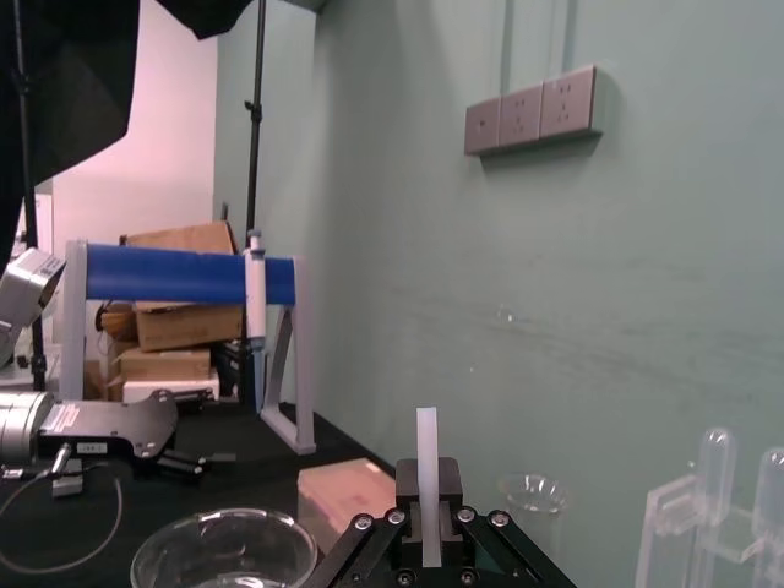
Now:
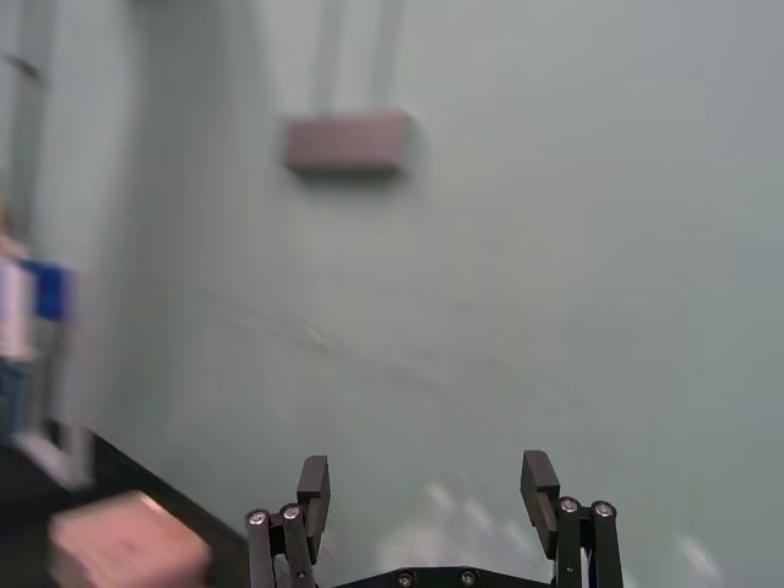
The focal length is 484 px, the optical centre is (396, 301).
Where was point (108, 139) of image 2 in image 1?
[307, 161]
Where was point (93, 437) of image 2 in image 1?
[313, 414]
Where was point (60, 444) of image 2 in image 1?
[290, 416]
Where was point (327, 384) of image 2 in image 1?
[524, 367]
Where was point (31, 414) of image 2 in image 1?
[267, 391]
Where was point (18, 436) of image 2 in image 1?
[259, 410]
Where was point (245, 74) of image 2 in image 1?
[423, 74]
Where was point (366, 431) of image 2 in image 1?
[570, 416]
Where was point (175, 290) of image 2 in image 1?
[370, 288]
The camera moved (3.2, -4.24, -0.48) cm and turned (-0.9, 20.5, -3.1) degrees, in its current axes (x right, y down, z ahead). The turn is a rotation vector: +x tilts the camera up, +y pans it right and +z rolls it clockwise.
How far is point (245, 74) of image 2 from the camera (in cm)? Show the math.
Same point in image 1: (423, 74)
Lens distortion: small
Corrected for the turn = (423, 74) rotated by (0.9, -20.5, 3.1) degrees = (258, 52)
Disparity in y = 52 − 74 = -22 px
Pixels from centre = 52 − 301 = -249 px
Depth = (focal length × move down − pixels from centre × move ahead) ÷ disparity = (484 × (-4.24) − (-249) × (-0.48)) ÷ (-22) = (-2052.16 − 119.52) ÷ (-22) = -2171.68 ÷ (-22) = 98.7 cm
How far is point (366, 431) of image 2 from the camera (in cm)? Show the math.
Same point in image 1: (570, 416)
Lens distortion: small
Corrected for the turn = (570, 416) rotated by (0.9, -20.5, 3.1) degrees = (384, 406)
Disparity in y = 406 − 431 = -25 px
Pixels from centre = 406 − 301 = 105 px
Depth = (focal length × move down − pixels from centre × move ahead) ÷ disparity = (484 × (-4.24) − 105 × (-0.48)) ÷ (-25) = (-2052.16 − (-50.4)) ÷ (-25) = -2001.76 ÷ (-25) = 80.1 cm
